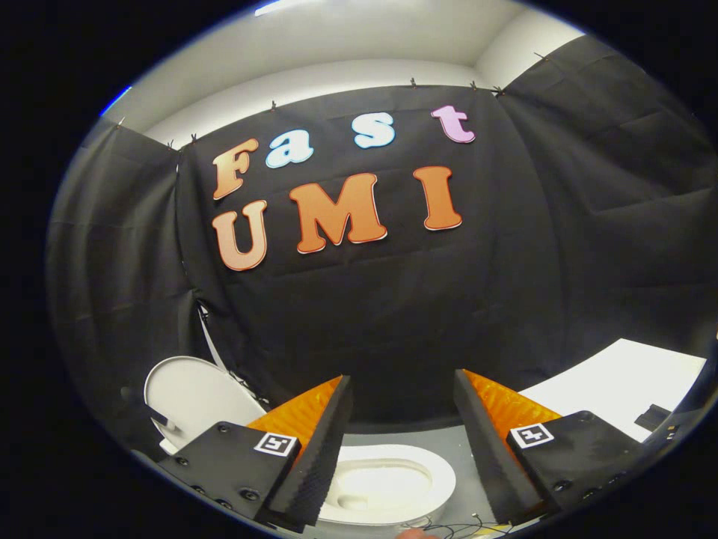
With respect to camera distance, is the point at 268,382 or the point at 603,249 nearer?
the point at 603,249

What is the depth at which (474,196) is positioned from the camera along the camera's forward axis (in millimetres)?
940

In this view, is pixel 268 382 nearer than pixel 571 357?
No

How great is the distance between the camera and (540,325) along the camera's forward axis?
0.883 meters

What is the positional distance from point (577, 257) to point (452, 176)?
2.401 ft

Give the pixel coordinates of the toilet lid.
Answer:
(194,393)

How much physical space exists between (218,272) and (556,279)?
5.734ft

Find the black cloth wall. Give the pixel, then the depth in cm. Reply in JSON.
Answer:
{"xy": [393, 300], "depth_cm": 101.4}

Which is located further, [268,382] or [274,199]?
[268,382]

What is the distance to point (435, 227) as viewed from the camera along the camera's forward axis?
964 mm

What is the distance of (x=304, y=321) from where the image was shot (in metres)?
1.110

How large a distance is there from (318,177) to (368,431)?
1.582 m

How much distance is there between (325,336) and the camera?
1.097 metres

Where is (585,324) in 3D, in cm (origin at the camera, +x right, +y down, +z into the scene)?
(106.8, 29.8, 77.0)

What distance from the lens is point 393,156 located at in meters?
0.999

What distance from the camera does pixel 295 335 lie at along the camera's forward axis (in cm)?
113.7

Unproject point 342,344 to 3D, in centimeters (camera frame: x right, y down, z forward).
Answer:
(-8.7, 39.5, 108.4)

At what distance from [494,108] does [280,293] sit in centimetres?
165.7

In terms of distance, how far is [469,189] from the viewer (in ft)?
3.098
